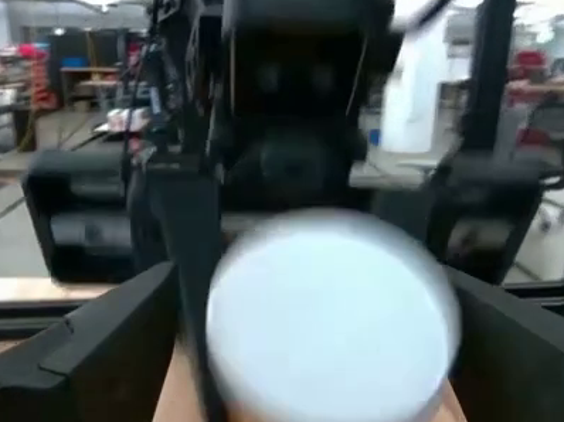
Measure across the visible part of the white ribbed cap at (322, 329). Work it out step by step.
Physical span: about 4.6 cm
Edges: (207, 329), (457, 329)
Span in the image = 457 - 207 = 250 px
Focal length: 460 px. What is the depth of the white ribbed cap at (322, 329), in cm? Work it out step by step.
Depth = focal length * physical span / span in the image = 460 * 4.6 / 250 = 8.5 cm
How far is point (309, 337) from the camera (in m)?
0.08
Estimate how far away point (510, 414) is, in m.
0.08
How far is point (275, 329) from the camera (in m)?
0.08
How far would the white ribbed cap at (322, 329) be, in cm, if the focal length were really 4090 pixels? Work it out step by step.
Depth = focal length * physical span / span in the image = 4090 * 4.6 / 250 = 75.3 cm
